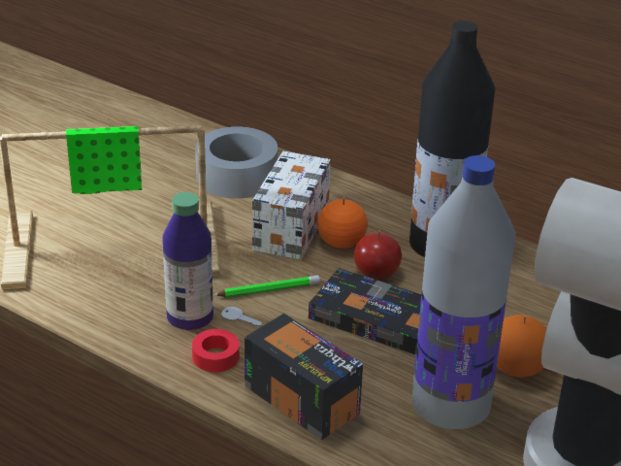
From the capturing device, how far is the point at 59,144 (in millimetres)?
1813

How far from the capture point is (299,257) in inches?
62.54

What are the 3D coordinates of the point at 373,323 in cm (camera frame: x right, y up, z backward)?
(7.3, -10.6, -144.7)

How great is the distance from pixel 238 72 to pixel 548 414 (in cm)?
240.9

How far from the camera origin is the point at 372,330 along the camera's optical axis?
1453mm

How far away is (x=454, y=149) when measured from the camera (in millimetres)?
1498

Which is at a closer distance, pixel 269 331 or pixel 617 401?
pixel 617 401

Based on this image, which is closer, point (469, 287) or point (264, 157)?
point (469, 287)

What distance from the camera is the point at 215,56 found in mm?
3662

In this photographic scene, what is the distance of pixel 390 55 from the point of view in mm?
3694

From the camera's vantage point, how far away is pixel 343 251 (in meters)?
1.607

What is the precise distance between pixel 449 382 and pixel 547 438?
0.115 metres

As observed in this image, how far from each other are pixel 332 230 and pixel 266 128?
1770mm

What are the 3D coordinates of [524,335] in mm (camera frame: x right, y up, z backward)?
(238, -114, -1376)

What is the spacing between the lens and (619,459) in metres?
1.255

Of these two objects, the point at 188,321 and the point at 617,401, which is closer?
the point at 617,401

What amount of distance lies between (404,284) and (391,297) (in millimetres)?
67
